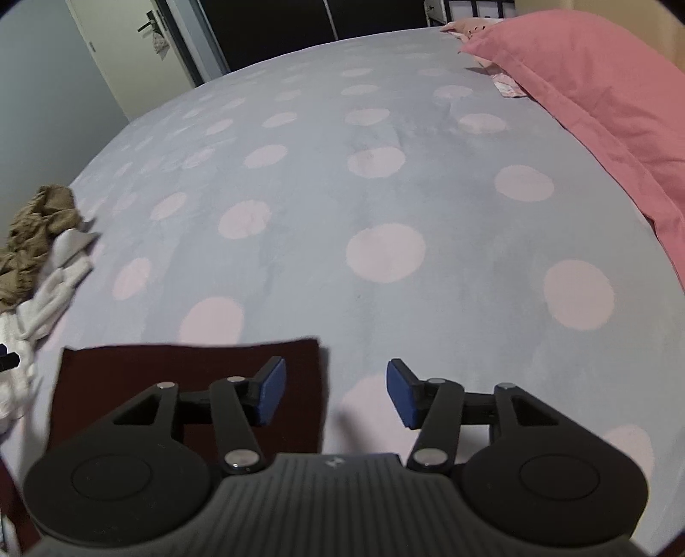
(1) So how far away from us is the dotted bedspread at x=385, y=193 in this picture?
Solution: The depth is 330 millimeters.
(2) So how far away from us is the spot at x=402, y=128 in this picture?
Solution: The depth is 411 millimeters.
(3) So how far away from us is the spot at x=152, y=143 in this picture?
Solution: The depth is 742 millimeters.
